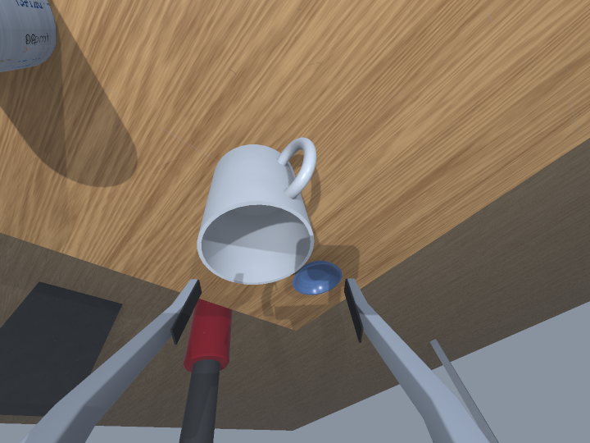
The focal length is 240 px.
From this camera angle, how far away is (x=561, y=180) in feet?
5.134

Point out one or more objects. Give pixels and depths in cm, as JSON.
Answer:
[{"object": "mug", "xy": [257, 229], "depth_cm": 26.9}, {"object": "bowl", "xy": [316, 277], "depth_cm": 38.2}]

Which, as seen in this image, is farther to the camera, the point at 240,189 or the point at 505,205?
the point at 505,205

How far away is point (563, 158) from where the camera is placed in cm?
144.9

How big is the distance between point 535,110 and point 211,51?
338 mm

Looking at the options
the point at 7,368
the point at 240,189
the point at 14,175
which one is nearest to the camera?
the point at 240,189

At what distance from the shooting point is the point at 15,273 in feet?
4.521

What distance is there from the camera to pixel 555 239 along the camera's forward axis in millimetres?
1977

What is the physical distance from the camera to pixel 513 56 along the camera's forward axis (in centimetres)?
22.2

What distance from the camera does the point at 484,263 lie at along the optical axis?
2.052 m

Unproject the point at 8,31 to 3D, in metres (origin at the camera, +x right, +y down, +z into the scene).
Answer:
(-0.159, -0.105, 0.132)

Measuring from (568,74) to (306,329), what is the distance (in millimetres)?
2399

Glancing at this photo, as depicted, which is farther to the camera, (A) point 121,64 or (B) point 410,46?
(B) point 410,46

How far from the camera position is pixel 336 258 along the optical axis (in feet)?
1.197

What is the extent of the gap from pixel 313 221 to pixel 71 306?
189.6cm

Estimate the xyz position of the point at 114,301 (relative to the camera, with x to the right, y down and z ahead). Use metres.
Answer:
(-1.257, 0.556, 1.652)

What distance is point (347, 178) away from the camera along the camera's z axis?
27.9cm

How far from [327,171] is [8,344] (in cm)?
187.4
